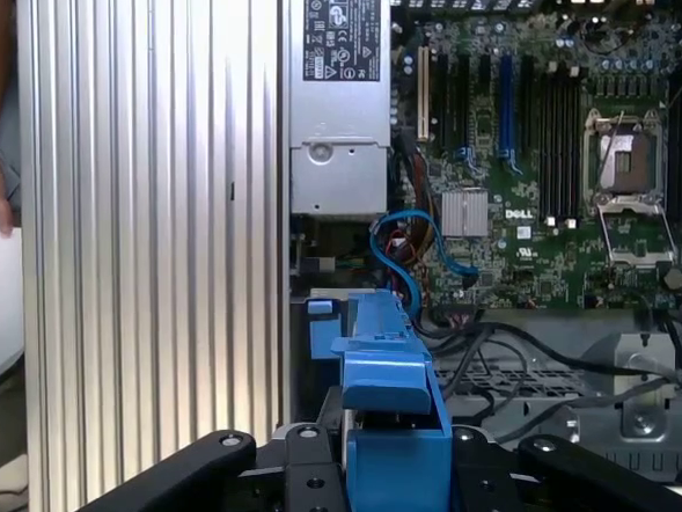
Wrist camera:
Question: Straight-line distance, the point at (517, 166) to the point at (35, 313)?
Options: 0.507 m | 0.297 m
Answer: 0.507 m

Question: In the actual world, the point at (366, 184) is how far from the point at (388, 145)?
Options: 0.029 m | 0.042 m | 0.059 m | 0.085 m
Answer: 0.029 m

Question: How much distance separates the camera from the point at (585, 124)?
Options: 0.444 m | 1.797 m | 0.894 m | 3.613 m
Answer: 0.444 m

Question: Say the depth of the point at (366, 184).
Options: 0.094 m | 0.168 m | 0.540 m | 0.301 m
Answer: 0.301 m

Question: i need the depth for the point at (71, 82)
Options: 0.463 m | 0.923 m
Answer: 0.463 m

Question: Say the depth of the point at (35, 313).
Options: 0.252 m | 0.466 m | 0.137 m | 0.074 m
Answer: 0.466 m

